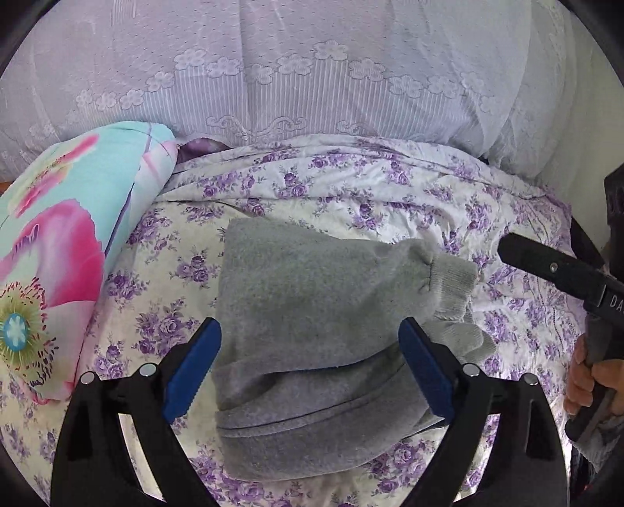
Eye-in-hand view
Prompt: From where the camera sits, does the spot at (452,281) lie nearer than the purple-flowered bedspread at (390,195)?
Response: Yep.

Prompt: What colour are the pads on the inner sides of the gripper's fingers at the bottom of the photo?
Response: Dark blue

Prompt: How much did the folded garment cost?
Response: The photo can't tell us what the garment cost.

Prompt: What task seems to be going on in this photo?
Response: Someone seems to be folding a garment on a bed using hand-held grippers.

